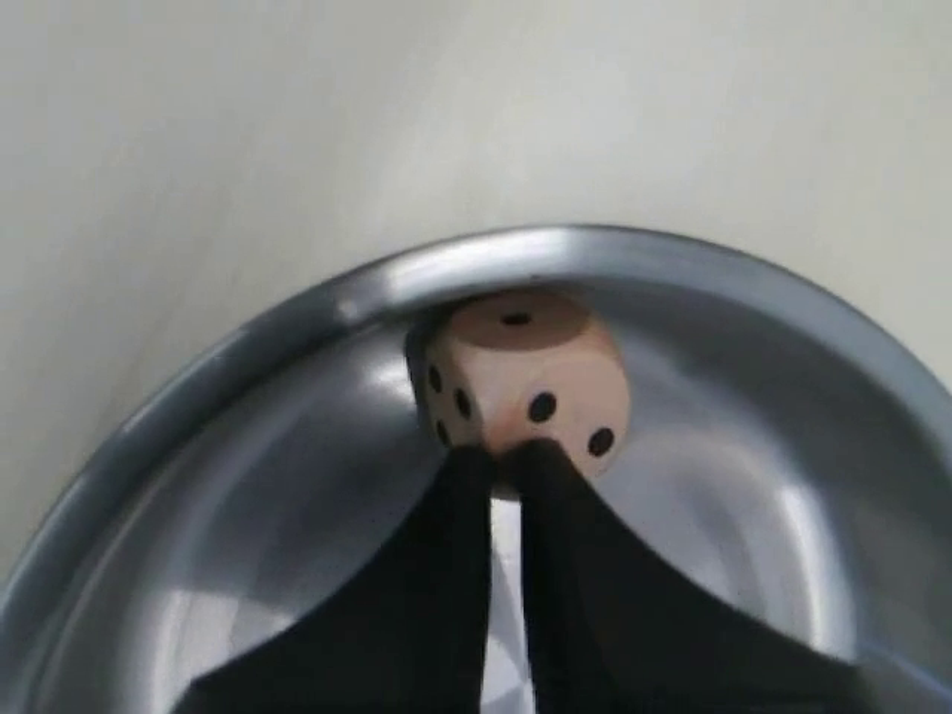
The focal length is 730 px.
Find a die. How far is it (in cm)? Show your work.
Location: (524, 374)
Endpoints: (426, 351), (629, 399)
Size in pixels = sqrt((629 - 426)^2 + (399 - 351)^2) = 209 px
True size ≈ 3.6 cm
Distance = focal length * true size / size in pixels = 730 * 3.6 / 209 = 12.6 cm
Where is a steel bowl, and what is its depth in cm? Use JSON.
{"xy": [210, 403], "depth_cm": 10.7}
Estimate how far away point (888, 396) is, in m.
0.130
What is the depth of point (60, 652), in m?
0.116
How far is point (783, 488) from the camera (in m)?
0.162
